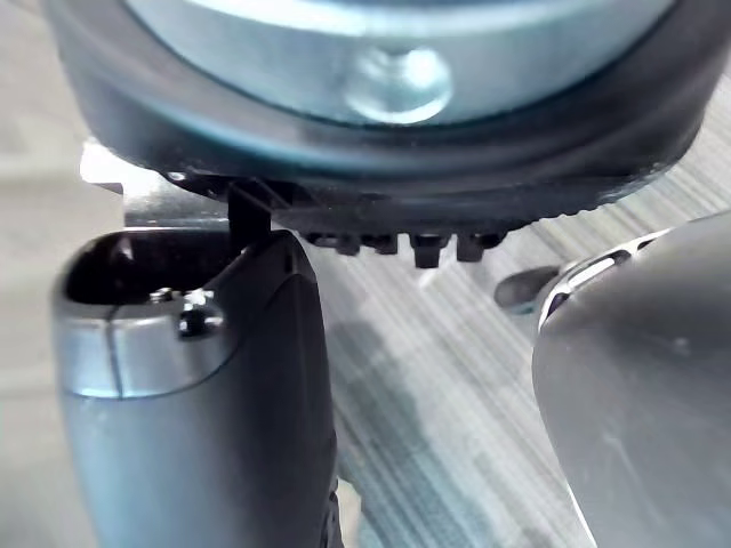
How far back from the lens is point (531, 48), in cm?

It's 4.4cm away.

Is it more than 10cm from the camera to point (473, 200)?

No

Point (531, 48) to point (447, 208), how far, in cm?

It comes to 2.9cm.

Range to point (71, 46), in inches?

1.8in or so.

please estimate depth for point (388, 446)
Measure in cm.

It's about 58.1cm away.

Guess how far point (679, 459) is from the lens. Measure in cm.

Maybe 9.1cm.

